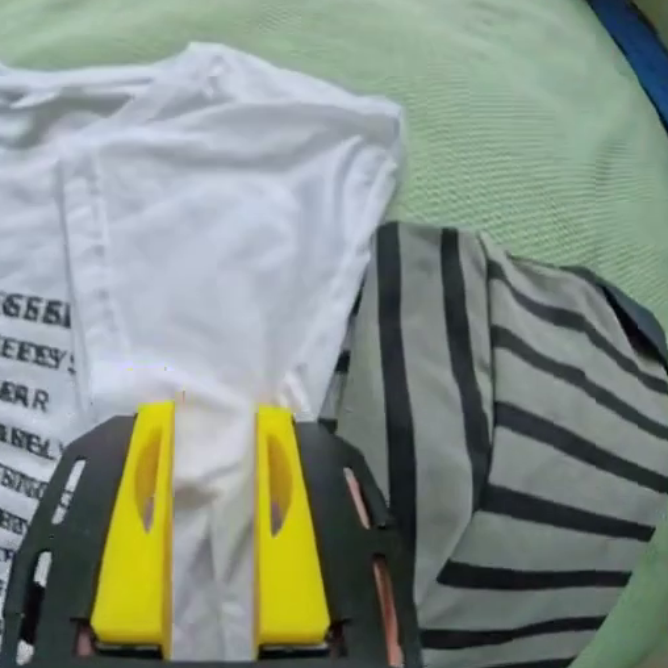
1. Need depth of point (370,317) from the camera. Round it. Answer in a sentence.
The depth at point (370,317) is 7 inches.
2. What's the range from the camera to point (485,343)? Round it. Answer in a sentence.
The distance from the camera to point (485,343) is 7 inches.
3. Give me the range from the camera to point (24,505). Round it. Answer in a sentence.
By my estimate, point (24,505) is 5 inches from the camera.
